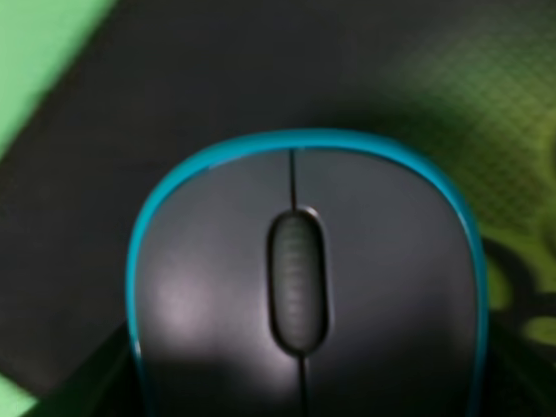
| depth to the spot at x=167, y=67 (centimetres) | 14.7 |
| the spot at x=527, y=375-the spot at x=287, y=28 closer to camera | spot at x=527, y=375 |
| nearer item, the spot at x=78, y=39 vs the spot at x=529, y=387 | spot at x=529, y=387 |
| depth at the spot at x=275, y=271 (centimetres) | 8.8 |
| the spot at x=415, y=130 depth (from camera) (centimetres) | 15.1 |
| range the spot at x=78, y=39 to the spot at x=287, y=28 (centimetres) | 5.0 |
